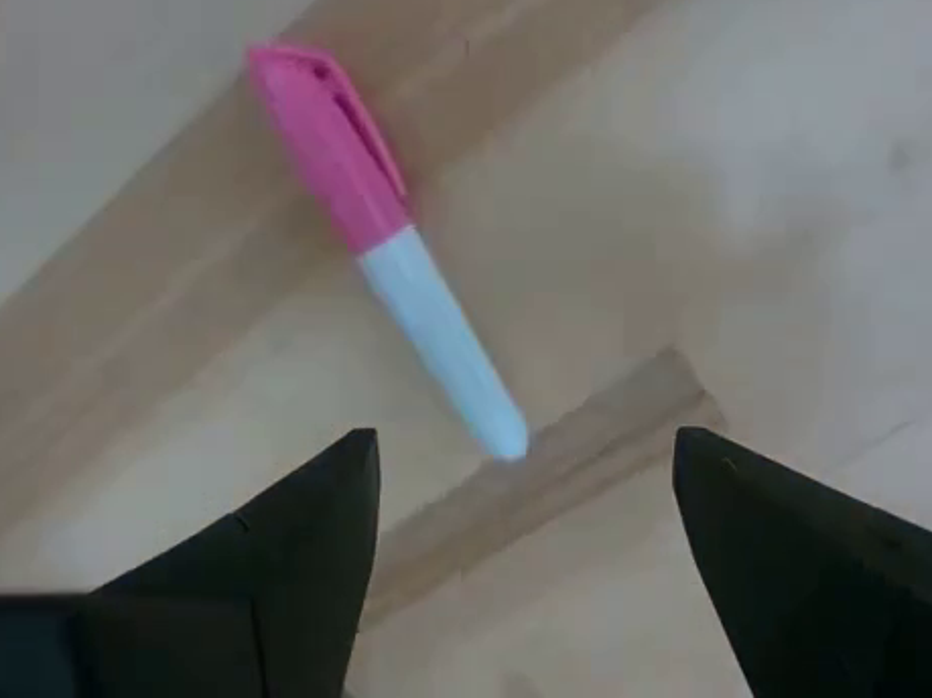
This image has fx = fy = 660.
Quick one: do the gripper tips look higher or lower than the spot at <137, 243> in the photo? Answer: In the photo, the gripper tips appear lower than the spot at <137, 243>.
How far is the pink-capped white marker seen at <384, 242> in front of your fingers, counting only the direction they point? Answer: Around 2.1 cm forward.
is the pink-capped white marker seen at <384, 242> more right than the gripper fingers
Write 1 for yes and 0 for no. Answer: 0
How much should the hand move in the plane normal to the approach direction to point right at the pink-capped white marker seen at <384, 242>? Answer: It's 2.4 cm left and 3.0 cm up.
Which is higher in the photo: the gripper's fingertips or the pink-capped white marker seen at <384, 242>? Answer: The pink-capped white marker seen at <384, 242> is higher in the photo.
